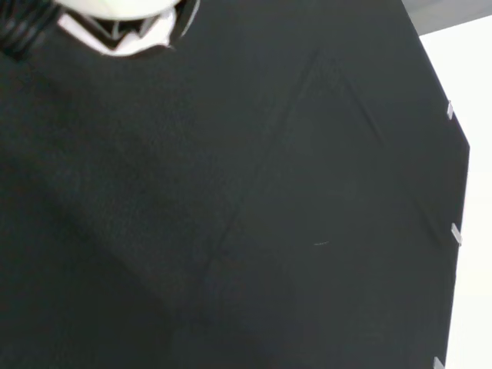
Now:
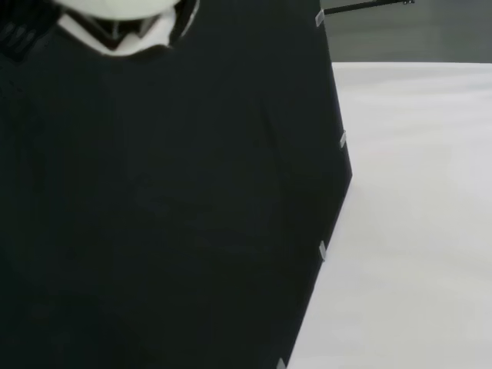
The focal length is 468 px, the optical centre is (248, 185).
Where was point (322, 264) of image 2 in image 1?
[460, 248]
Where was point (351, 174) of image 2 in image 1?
[469, 146]
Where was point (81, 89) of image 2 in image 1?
[174, 116]
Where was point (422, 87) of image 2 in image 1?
out of view
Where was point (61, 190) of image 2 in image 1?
[176, 216]
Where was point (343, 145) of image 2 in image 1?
[451, 117]
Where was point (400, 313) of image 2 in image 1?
out of view
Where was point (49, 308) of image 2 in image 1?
[190, 333]
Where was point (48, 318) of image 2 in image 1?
[192, 343]
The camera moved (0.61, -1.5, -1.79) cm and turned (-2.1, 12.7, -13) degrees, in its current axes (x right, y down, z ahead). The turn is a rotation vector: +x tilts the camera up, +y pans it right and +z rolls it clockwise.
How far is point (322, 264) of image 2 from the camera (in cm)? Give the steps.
Match in image 1: (460, 248)
Lens distortion: small
With the camera's turn undone = (460, 248) rotated by (2.1, -12.7, 13) degrees = (329, 259)
Shift in x = 329 - 322 = 7 px, too small to triangulate
Depth by eye ≈ 96.9 cm
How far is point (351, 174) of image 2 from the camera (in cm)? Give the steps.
Match in image 1: (469, 146)
Lens distortion: small
With the camera's turn undone = (469, 146) rotated by (2.1, -12.7, 13) degrees = (358, 168)
Shift in x = 358 - 351 = 7 px, too small to triangulate
Depth by eye ≈ 116.2 cm
